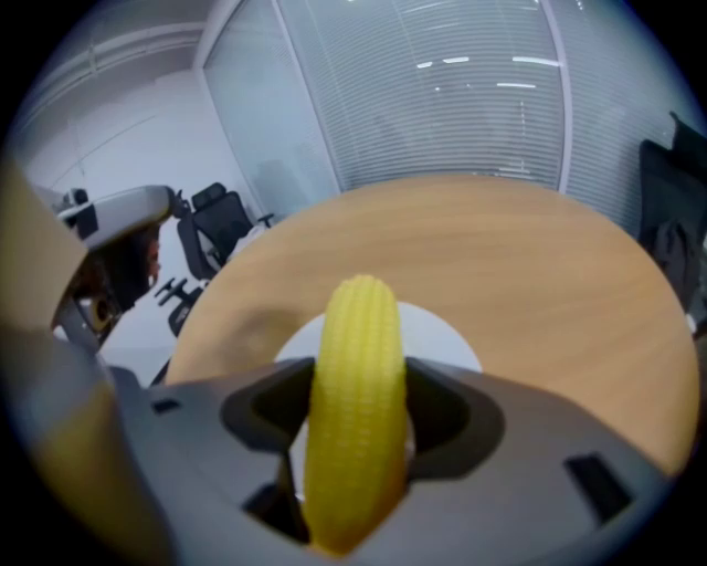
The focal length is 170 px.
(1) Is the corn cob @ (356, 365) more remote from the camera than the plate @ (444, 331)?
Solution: No.
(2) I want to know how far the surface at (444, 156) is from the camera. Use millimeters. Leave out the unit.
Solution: 548
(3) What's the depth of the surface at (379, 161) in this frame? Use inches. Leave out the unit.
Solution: 27.9
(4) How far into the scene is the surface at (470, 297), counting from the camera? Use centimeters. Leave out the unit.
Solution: 13.5
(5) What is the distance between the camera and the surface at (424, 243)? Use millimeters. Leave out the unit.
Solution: 221
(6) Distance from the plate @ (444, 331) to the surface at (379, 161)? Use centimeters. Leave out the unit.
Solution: 85.6
